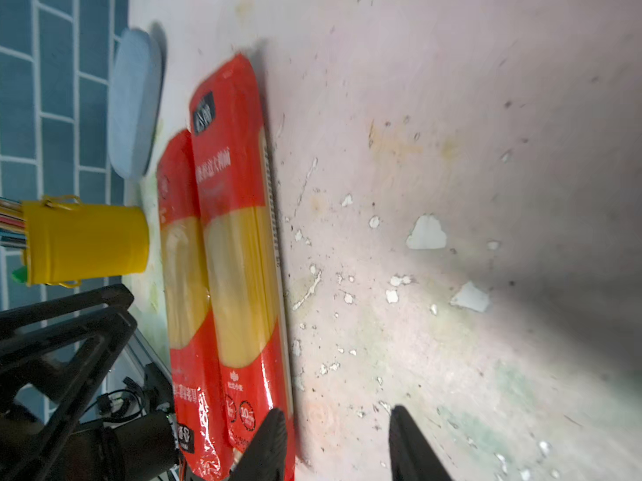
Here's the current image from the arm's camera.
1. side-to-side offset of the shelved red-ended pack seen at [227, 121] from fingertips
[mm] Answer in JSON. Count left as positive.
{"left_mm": 71}
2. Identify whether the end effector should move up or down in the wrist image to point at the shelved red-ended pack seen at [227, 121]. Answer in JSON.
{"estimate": "up"}
